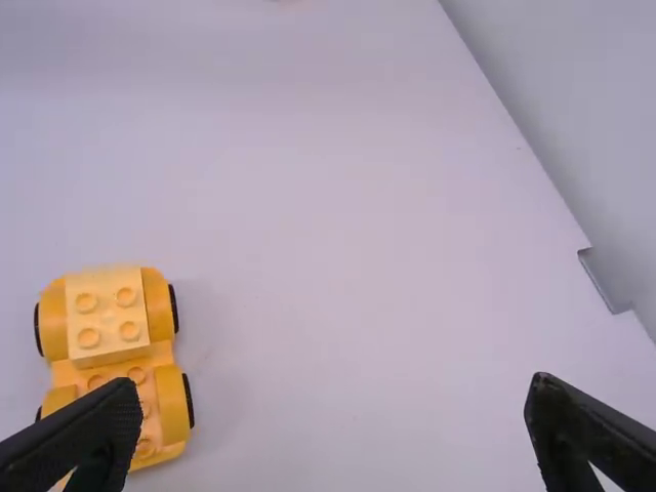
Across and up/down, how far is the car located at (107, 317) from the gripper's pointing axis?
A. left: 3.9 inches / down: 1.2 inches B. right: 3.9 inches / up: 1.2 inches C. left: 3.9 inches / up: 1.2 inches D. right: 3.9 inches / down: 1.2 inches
A

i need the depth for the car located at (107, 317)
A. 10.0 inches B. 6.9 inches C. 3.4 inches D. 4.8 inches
B

